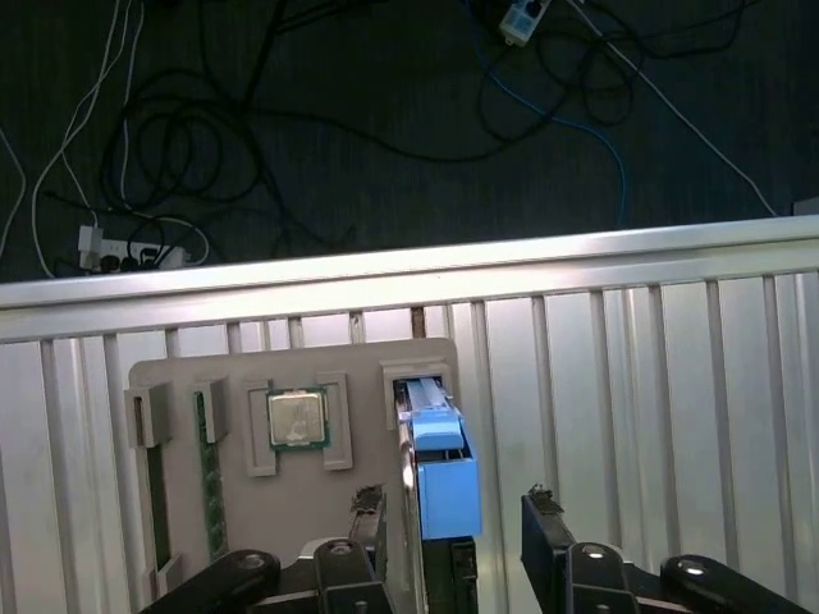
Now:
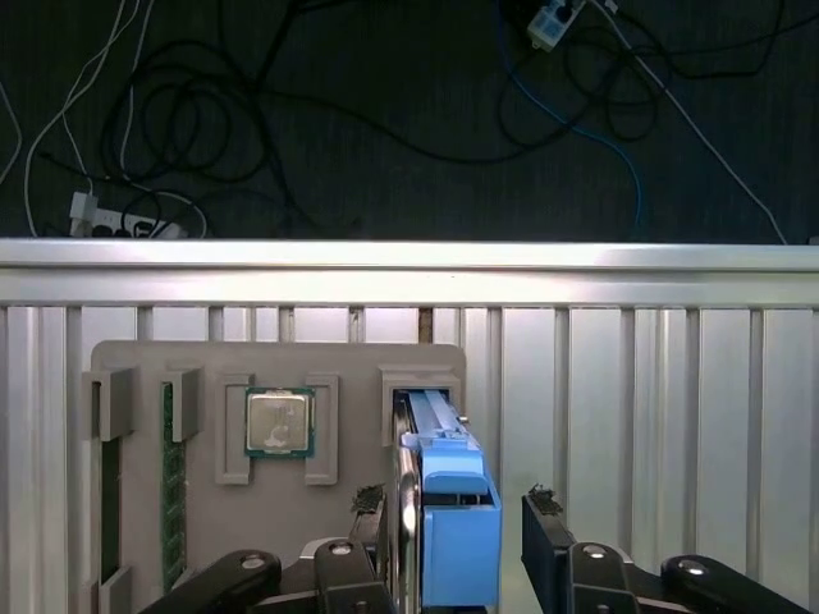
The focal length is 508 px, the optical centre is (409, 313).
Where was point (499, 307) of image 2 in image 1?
[482, 301]
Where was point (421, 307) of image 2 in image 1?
[412, 307]
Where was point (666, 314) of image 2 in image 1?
[630, 292]
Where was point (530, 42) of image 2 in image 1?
[503, 39]
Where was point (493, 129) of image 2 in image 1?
[475, 127]
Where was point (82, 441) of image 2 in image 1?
[129, 450]
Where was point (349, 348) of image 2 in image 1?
[352, 348]
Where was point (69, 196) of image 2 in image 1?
[76, 230]
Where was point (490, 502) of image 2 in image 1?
[469, 455]
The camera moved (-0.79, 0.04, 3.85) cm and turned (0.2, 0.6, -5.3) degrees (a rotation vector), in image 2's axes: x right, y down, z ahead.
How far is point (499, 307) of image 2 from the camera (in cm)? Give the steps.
Match in image 1: (482, 301)
Lens distortion: small
With the camera's turn undone = (482, 301) rotated by (-0.2, -0.6, 5.3) degrees = (477, 309)
Disparity in x = 477 - 499 = -22 px
Pixels from centre = 477 - 409 = 68 px
Depth = (focal length × move right - pixels from centre × move ahead) / disparity = (508 × (-0.79) - 68 × 3.85) / (-22) = (-401.32 - 261.8) / (-22) = -663.12 / (-22) = 30.1 cm
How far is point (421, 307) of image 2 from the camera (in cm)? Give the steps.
Match in image 1: (412, 307)
Lens distortion: small
With the camera's turn undone = (412, 307) rotated by (-0.2, -0.6, 5.3) degrees = (407, 309)
Disparity in x = 407 - 421 = -14 px
Pixels from centre = 407 - 409 = -2 px
Depth = (focal length × move right - pixels from centre × move ahead) / disparity = (508 × (-0.79) - (-2) × 3.85) / (-14) = (-401.32 - (-7.7)) / (-14) = -393.62 / (-14) = 28.1 cm
